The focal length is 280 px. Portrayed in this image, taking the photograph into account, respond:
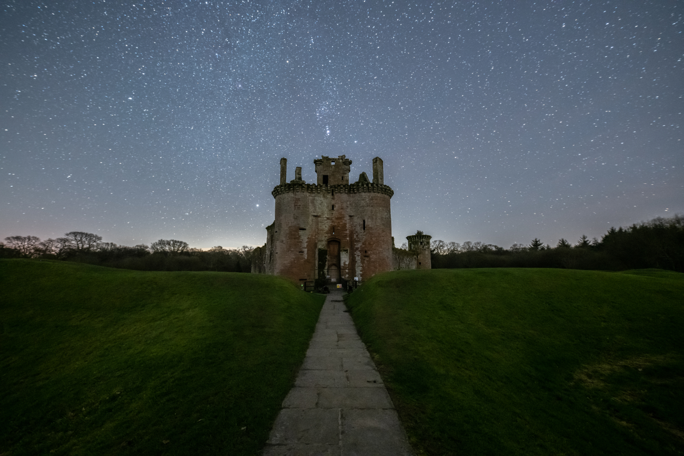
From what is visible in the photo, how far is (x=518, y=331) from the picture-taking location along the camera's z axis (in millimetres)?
12133

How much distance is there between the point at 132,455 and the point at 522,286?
59.7ft

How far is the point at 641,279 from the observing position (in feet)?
56.1

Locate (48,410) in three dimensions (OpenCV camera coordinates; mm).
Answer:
(-7296, 4551, 6910)

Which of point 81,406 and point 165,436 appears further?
point 81,406

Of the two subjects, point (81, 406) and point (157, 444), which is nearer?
point (157, 444)

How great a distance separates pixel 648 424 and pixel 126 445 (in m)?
12.5

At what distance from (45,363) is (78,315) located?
12.7 feet

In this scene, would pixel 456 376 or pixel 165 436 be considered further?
pixel 456 376

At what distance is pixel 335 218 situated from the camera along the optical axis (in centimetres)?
3425

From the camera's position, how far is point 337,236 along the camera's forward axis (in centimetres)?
3391

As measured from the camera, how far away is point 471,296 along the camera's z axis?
598 inches

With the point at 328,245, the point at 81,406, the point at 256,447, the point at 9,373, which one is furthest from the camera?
the point at 328,245

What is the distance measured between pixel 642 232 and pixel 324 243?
48798 mm

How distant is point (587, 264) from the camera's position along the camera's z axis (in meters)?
48.9

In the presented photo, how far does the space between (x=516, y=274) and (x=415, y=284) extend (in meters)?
6.70

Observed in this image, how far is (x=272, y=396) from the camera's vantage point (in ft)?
21.7

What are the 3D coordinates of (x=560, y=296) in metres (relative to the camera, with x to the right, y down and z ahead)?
(11.84, 3.75, 15.08)

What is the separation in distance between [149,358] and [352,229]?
2648 centimetres

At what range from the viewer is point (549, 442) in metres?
5.95

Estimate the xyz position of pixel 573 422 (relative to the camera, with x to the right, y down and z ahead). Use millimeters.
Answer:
(5898, 4954, 7066)

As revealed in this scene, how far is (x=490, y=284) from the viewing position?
16438mm

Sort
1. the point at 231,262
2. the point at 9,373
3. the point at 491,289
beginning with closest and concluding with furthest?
1. the point at 9,373
2. the point at 491,289
3. the point at 231,262
